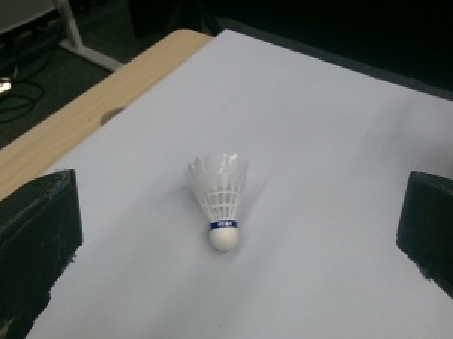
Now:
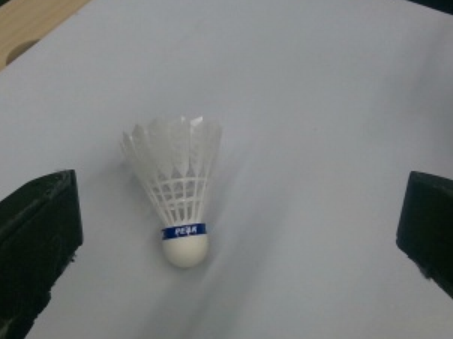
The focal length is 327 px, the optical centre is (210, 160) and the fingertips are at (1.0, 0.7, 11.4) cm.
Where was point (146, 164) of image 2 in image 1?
[201, 182]
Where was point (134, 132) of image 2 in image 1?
[195, 163]
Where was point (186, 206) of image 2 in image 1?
[225, 209]
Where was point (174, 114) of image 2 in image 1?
[220, 152]
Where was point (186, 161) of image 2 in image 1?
[226, 180]
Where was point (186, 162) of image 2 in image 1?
[226, 181]
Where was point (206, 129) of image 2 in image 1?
[239, 162]
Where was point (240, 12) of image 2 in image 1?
[264, 90]
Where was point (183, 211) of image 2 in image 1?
[223, 212]
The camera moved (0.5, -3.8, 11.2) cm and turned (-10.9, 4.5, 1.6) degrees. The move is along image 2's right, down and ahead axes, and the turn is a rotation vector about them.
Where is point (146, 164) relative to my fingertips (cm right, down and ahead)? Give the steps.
Match in image 1: (201, 182)
Lens distortion: small
With the camera's turn undone = (201, 182) rotated by (10.9, -4.5, -1.6) degrees = (175, 120)
Disparity in y = 120 - 164 = -44 px
Pixels from centre = 120 - 160 = -40 px
Depth = (focal length · move down - pixels from centre · move ahead) / disparity = (327 · (-3.8) - (-40) · 11.2) / (-44) = (-1242.6 - (-448)) / (-44) = -794.6 / (-44) = 18.1 cm
Right of the camera = (x - centre x) · depth / focal length = (146 - 210) · 18.1 / 327 = -3.5 cm
Down from the camera = (y - centre y) · depth / focal length = (164 - 160) · 18.1 / 327 = 0.2 cm
Offset = (right, down, depth) - fingertips = (-3.5, 0.2, 18.1) - (1.0, 0.7, 11.4) = (-4.5, -0.5, 6.7) cm
Would the fingertips close on that exact spot? no
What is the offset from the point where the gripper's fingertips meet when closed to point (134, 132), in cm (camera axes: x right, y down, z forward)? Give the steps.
Match in image 1: (195, 163)
Lens distortion: small
With the camera's turn undone = (195, 163) rotated by (10.9, -4.5, -1.6) degrees = (168, 101)
Disparity in x = 168 - 134 = 34 px
Pixels from centre = 168 - 210 = -42 px
Depth = (focal length · move right - pixels from centre · move ahead) / disparity = (327 · 0.5 - (-42) · 11.2) / 34 = (163.5 - (-470.4)) / 34 = 633.9 / 34 = 18.6 cm
Right of the camera = (x - centre x) · depth / focal length = (134 - 210) · 18.6 / 327 = -4.3 cm
Down from the camera = (y - centre y) · depth / focal length = (132 - 160) · 18.6 / 327 = -1.6 cm
Offset = (right, down, depth) - fingertips = (-4.3, -1.6, 18.6) - (1.0, 0.7, 11.4) = (-5.3, -2.3, 7.2) cm
Would the fingertips close on that exact spot? no
